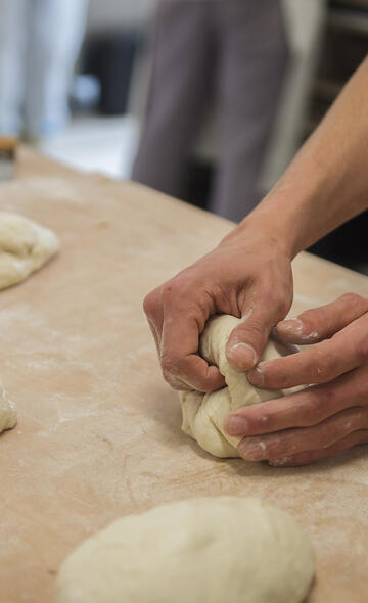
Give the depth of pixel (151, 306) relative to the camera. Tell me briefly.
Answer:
Roughly 0.769 m from the viewpoint.
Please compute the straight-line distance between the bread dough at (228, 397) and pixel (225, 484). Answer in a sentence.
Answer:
It's about 0.062 m.
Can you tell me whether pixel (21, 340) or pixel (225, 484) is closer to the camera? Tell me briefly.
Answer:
Pixel (225, 484), I think.
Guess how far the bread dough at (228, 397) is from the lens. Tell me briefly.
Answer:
Approximately 0.759 m.
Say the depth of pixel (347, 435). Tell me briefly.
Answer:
Somewhere near 0.758 m.
